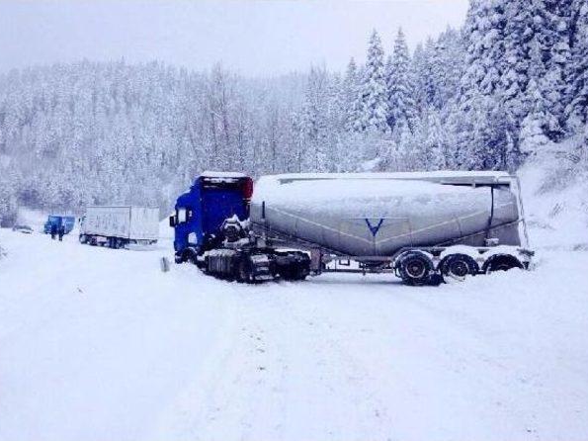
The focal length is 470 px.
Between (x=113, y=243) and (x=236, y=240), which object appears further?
(x=113, y=243)

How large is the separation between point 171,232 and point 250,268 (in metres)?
39.9

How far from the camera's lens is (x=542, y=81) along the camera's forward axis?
3215cm

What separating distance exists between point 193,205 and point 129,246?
27555 mm

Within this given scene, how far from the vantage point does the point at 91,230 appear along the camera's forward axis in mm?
46894

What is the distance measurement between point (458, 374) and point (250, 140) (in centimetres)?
5988

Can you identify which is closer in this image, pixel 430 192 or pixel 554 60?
pixel 430 192

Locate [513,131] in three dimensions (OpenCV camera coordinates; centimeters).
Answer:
(1532, -625, 3337)

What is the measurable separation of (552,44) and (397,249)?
25.2 m

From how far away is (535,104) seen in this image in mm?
31778

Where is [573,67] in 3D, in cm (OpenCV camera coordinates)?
(1838, -1004, 3149)

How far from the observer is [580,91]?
102 ft

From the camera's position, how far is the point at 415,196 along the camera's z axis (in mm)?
16720

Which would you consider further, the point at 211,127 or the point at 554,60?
the point at 211,127

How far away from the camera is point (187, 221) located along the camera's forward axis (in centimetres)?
2095

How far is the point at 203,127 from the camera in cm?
5793

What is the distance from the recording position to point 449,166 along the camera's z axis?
37.8 meters

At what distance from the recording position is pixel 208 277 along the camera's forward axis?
60.4ft

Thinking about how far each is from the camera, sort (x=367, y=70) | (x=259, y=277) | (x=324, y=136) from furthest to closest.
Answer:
(x=324, y=136)
(x=367, y=70)
(x=259, y=277)

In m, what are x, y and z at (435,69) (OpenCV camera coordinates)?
(20.81, -22.21, 70.20)

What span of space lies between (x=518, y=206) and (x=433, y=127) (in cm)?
3349

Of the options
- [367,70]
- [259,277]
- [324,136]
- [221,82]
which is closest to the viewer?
[259,277]

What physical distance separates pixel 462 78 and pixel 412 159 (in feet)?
43.4
